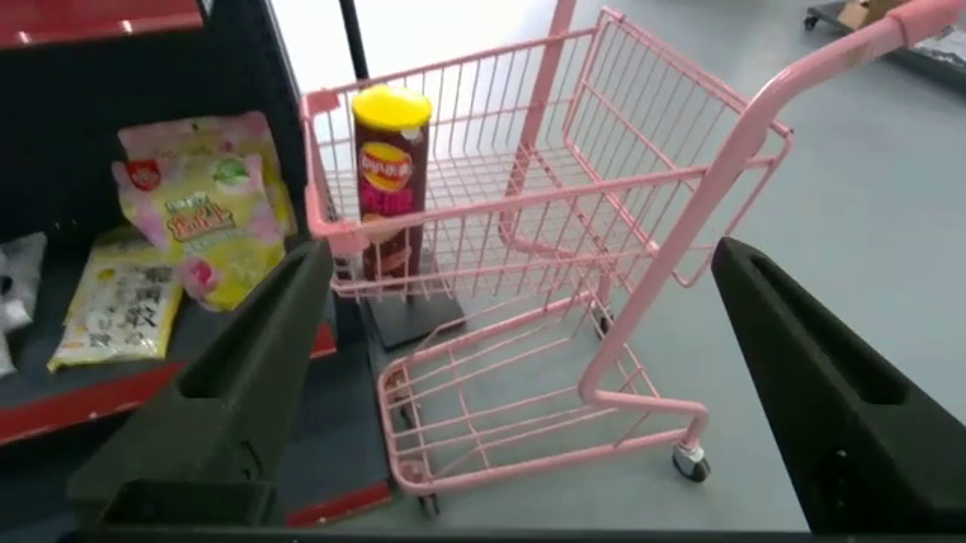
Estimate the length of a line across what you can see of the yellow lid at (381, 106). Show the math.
True size ≈ 6.9 cm
Opposite edges: (352, 102), (431, 114)
Size in pixels = √((431 - 352)² + (114 - 102)²) = 80 px
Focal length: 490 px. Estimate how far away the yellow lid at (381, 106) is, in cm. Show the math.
Depth = focal length × true size / size in pixels = 490 × 6.9 / 80 = 42.3 cm
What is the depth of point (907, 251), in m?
1.509
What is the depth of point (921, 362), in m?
1.265
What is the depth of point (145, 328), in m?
0.621
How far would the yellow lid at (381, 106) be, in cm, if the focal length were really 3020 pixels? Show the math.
Depth = focal length × true size / size in pixels = 3020 × 6.9 / 80 = 260.5 cm
